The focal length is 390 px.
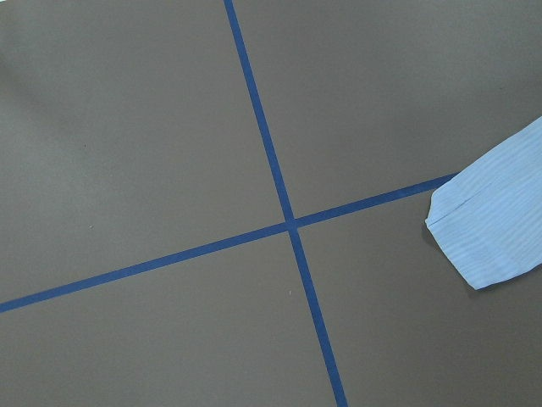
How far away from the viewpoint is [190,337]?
40.6 centimetres

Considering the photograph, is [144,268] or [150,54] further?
[150,54]

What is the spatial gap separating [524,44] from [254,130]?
0.311 meters

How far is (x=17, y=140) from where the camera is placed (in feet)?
1.560

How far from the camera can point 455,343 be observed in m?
0.377

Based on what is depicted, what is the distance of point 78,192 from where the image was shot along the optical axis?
1.485ft

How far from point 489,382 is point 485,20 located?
15.04 inches

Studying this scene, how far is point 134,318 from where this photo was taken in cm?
41.7

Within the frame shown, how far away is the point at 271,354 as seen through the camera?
39.4cm

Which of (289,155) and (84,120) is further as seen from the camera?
(84,120)

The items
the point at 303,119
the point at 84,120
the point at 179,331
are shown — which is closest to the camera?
the point at 179,331

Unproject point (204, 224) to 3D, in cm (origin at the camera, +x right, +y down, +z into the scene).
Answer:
(-7.3, 2.0, 42.9)

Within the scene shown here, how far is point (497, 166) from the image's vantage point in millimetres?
403

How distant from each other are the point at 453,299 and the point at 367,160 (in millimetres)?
163

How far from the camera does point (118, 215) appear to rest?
0.441 m

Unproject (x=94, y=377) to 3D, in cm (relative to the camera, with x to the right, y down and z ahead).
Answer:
(-18.4, 17.9, 40.9)

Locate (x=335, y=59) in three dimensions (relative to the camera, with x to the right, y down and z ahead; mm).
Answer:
(74, -167, 450)

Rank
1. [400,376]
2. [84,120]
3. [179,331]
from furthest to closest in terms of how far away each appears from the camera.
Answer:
1. [84,120]
2. [179,331]
3. [400,376]

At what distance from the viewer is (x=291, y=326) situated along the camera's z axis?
397mm

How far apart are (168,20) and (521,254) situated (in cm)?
47.2

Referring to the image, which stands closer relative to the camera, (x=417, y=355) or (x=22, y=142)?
(x=417, y=355)

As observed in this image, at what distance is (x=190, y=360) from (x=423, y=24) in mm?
447

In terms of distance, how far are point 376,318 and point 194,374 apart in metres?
0.191
